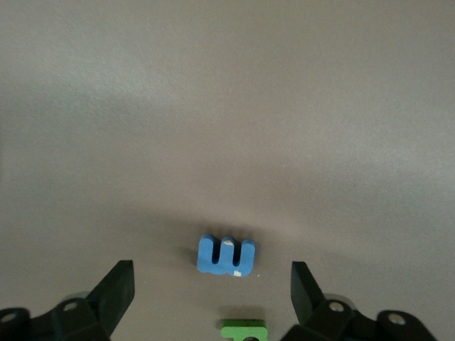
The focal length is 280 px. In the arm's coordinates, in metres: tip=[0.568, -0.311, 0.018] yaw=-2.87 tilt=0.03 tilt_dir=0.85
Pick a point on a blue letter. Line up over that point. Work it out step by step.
Blue letter: pixel (225, 256)
Where the gripper would land: (214, 266)
Offset right in the picture ≈ 0.007 m
Offset up in the picture ≈ 0.007 m
Picture right, in the arm's axes = (cos(yaw), sin(yaw)) = (cos(-2.87), sin(-2.87)) = (-0.963, -0.268)
Picture up, in the arm's axes = (-sin(yaw), cos(yaw)) = (0.268, -0.963)
Move = offset right × picture right + offset up × picture up = 0.007 × (-0.963, -0.268) + 0.007 × (0.268, -0.963) = (-0.005, -0.009) m
Target = tip + move = (0.568, -0.311) + (-0.005, -0.009) = (0.563, -0.320) m
Length of the move = √((-0.005)² + (-0.009)²) = 0.010 m
Already lined up (within 0.02 m)? 0.010 < 0.02, so yes
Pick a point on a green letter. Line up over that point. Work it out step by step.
Green letter: pixel (243, 329)
Where the gripper would land: (214, 266)
Offset right in the picture ≈ 0.018 m
Offset up in the picture ≈ -0.047 m
Picture right, in the arm's axes = (cos(yaw), sin(yaw)) = (cos(-2.87), sin(-2.87)) = (-0.963, -0.268)
Picture up, in the arm's axes = (-sin(yaw), cos(yaw)) = (0.268, -0.963)
Move = offset right × picture right + offset up × picture up = 0.018 × (-0.963, -0.268) + (-0.047) × (0.268, -0.963) = (-0.030, 0.040) m
Target = tip + move = (0.568, -0.311) + (-0.030, 0.040) = (0.538, -0.271) m
Length of the move = √((-0.030)² + 0.040²) = 0.050 m
Already lined up (within 0.02 m)? 0.050 ≥ 0.02, so no
